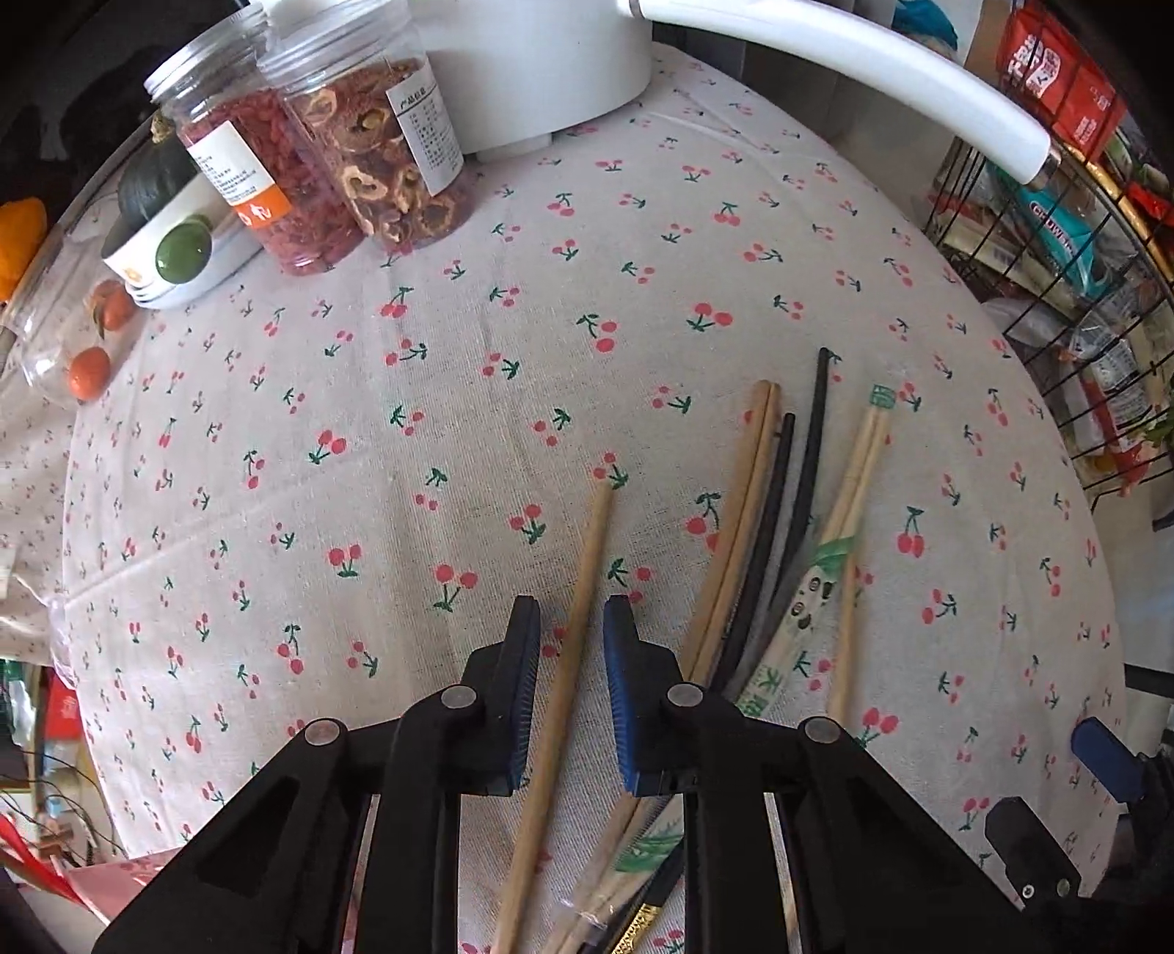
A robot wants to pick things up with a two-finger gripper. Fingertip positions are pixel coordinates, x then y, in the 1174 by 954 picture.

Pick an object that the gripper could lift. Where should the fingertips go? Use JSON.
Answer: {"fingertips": [[761, 573], [844, 627]]}

